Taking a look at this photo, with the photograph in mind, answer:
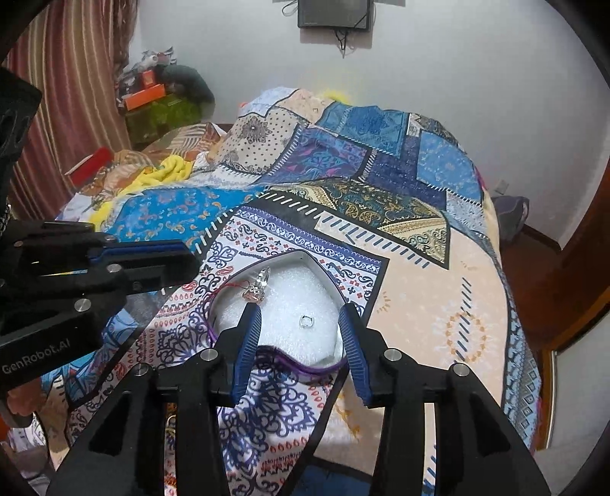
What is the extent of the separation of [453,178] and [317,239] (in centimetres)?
48.8

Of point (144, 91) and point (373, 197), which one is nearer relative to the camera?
point (373, 197)

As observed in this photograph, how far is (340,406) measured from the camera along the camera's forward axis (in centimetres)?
13.9

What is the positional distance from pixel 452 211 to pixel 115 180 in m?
1.10

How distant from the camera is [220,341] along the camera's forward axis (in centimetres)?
8.7

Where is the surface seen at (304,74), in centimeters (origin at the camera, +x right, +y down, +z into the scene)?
(4.5, -107.1, 112.4)

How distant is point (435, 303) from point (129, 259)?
0.24 meters

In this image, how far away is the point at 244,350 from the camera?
84 mm

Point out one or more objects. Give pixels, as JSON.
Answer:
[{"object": "wooden floor", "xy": [534, 252]}]

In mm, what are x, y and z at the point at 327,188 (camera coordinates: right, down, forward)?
(38, -79, 285)

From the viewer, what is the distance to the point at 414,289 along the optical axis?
8.22 inches

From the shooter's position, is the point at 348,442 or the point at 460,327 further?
the point at 460,327

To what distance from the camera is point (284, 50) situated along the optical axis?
3.384 ft

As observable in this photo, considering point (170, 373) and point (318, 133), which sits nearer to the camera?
point (170, 373)

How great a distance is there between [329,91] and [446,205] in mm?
1122

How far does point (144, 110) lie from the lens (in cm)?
109.7

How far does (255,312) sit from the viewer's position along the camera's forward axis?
11.0 centimetres

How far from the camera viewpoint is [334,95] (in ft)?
3.86
